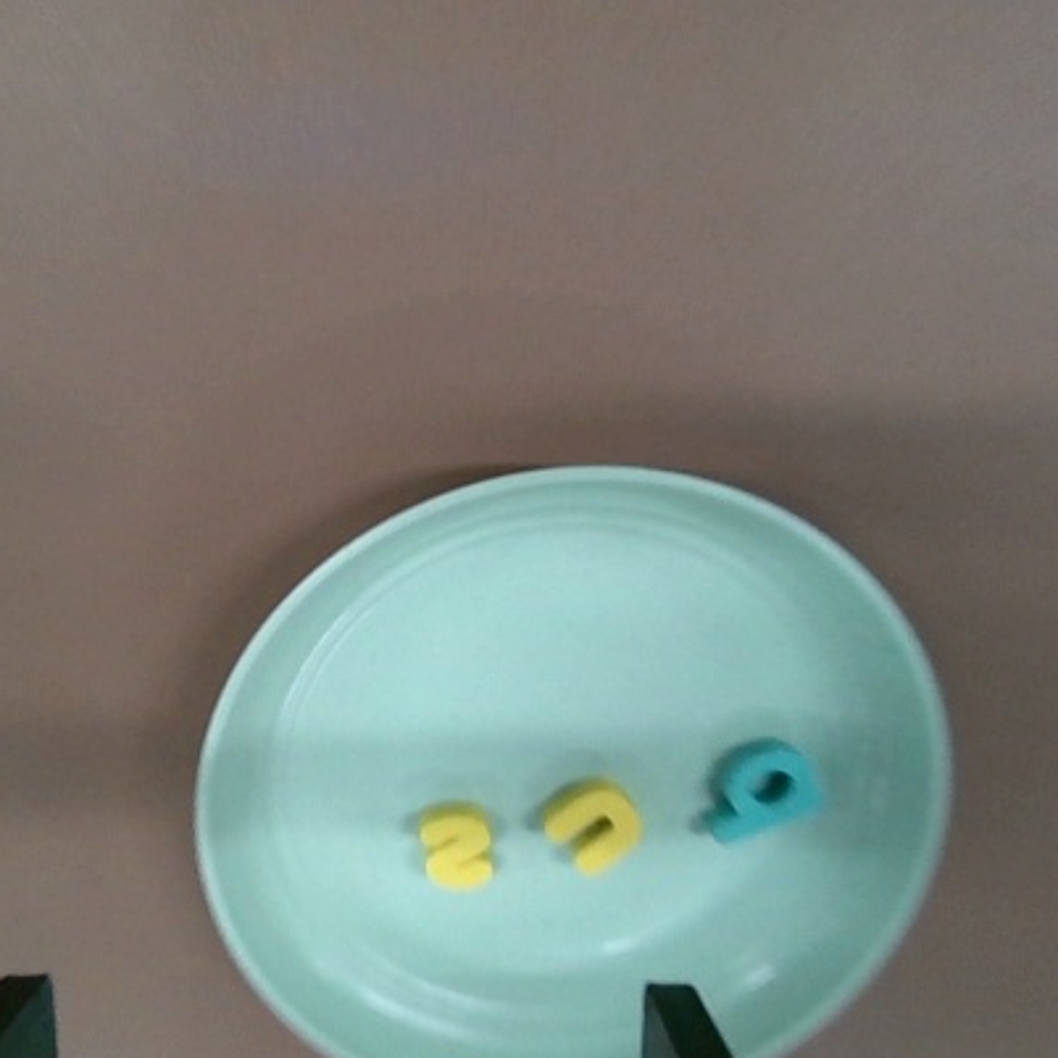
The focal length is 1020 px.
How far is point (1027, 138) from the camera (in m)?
0.234
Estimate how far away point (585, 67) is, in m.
0.227
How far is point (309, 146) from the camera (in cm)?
23.2
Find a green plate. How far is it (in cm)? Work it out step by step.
Position in the image: (532, 632)
Opposite edges: (214, 916), (927, 668)
Size in the image = sqrt((927 - 214)**2 + (916 - 668)**2) = 755 px
Real size ~ 19.7 cm
Distance from the camera = focal length * real size / size in the image = 1020 * 19.7 / 755 = 26.6 cm
